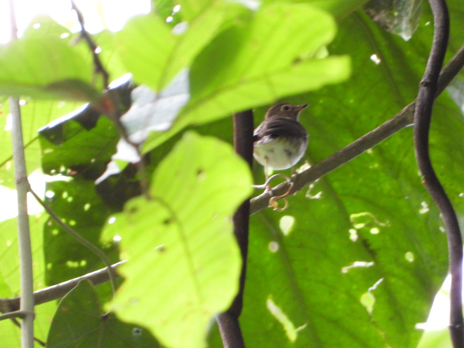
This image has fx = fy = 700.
How far does the thin forked twig at pixel column 79, row 239 lie from the point of view of this shot in centimetres?
Answer:
The depth is 69.5 centimeters.
Find the true width of the thin forked twig at pixel column 79, row 239. Give it in centimetres.
Answer:
Just about 0.7 centimeters.
